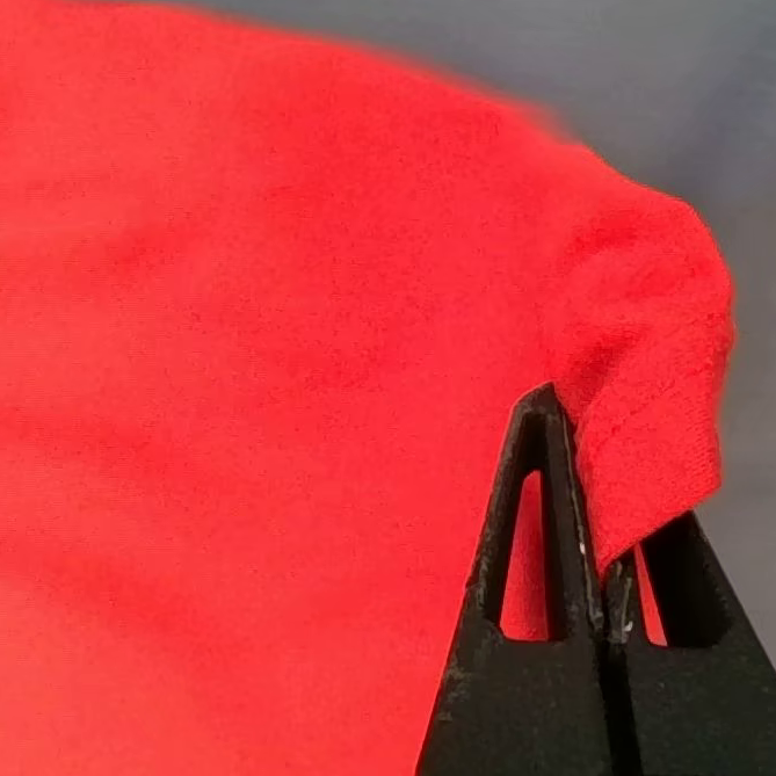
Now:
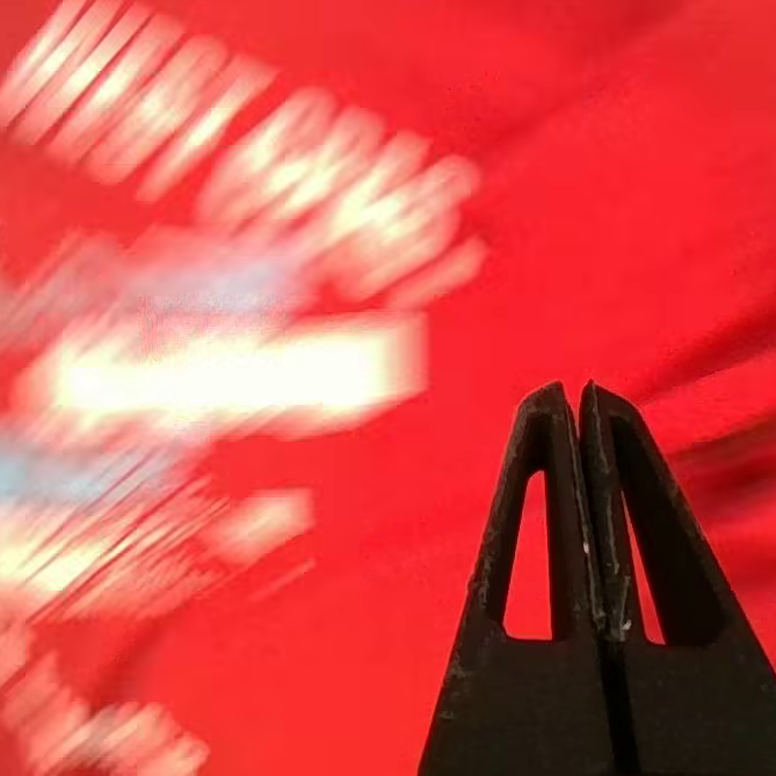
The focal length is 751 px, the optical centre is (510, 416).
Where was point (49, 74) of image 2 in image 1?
out of view
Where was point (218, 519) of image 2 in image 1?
out of view
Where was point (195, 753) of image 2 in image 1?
out of view
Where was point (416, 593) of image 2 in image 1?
out of view
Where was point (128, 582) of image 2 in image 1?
out of view
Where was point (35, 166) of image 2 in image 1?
out of view
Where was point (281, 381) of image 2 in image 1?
out of view
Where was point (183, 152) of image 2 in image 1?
out of view
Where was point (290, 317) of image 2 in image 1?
out of view
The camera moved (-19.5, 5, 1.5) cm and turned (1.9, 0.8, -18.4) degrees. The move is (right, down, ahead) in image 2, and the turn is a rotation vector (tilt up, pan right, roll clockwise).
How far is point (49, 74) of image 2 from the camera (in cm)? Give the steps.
In image 1: out of view, so can't triangulate
Estimated depth ~ 20.5 cm
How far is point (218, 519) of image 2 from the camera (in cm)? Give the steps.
In image 1: out of view, so can't triangulate
Estimated depth ~ 20.1 cm
